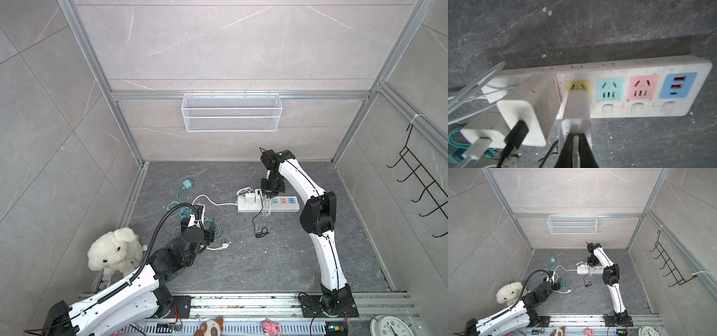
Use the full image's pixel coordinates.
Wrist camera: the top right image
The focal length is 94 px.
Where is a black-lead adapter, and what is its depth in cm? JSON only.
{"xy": [529, 107], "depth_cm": 7.3}
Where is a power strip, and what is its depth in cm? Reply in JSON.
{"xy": [648, 108], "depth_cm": 13.7}
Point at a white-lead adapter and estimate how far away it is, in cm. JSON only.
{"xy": [484, 130], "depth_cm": 8.3}
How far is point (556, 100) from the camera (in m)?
0.122
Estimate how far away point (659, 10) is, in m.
0.109
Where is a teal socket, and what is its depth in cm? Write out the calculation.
Location: (608, 89)
Opposite edges: (596, 89), (622, 88)
Size in the image = sqrt((622 - 596)^2 + (89 - 88)^2) = 26 px
True size ≈ 3.4 cm
Depth = focal length * true size / size in the image = 94 * 3.4 / 26 = 12.3 cm
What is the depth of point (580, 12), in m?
0.114
